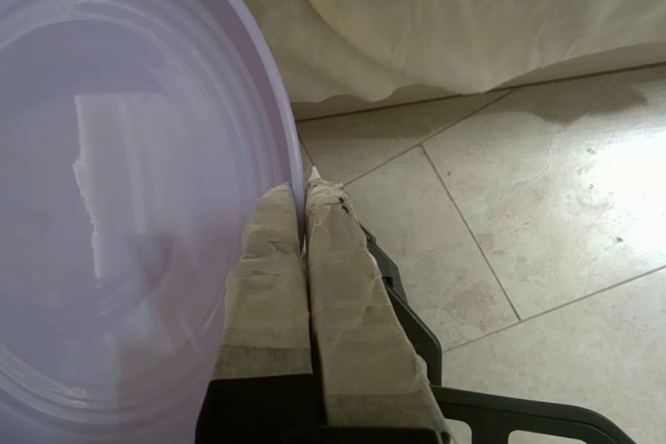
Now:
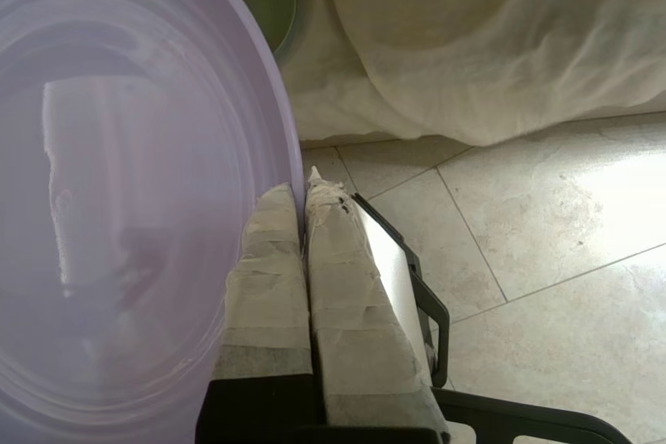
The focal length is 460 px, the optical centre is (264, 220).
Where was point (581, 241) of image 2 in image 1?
[620, 237]
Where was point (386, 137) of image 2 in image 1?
[355, 107]
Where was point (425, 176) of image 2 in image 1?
[407, 158]
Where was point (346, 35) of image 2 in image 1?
out of view
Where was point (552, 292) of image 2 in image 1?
[582, 307]
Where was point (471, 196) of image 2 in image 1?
[469, 181]
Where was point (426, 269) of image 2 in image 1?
[411, 280]
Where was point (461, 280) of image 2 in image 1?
[458, 293]
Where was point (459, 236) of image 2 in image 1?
[454, 234]
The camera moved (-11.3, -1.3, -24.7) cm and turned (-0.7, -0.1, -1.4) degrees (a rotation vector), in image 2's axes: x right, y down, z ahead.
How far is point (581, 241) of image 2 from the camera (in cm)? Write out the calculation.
Same point in image 1: (620, 237)
Lens distortion: small
Corrected for the turn = (620, 237) rotated by (0.7, 0.1, 1.4) degrees = (621, 240)
Shift in x = 621 − 581 = 40 px
Pixels from centre = 621 − 264 = 357 px
Depth = (focal length × move right − pixels from centre × move ahead) ÷ shift = (460 × (-11.3) − 357 × (-24.7)) ÷ 40 = (-5198 − (-8817.9)) ÷ 40 = 3619.9 ÷ 40 = 90.5 cm
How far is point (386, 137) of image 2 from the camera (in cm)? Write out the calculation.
Same point in image 1: (355, 107)
Lens distortion: small
Corrected for the turn = (355, 107) rotated by (0.7, 0.1, 1.4) degrees = (359, 103)
Shift in y = 103 − 137 = -34 px
Pixels from centre = 103 − 220 = -117 px
Depth = (focal length × move down − pixels from centre × move ahead) ÷ shift = (460 × (-1.3) − (-117) × (-24.7)) ÷ (-34) = (-598 − 2889.9) ÷ (-34) = -3487.9 ÷ (-34) = 102.6 cm
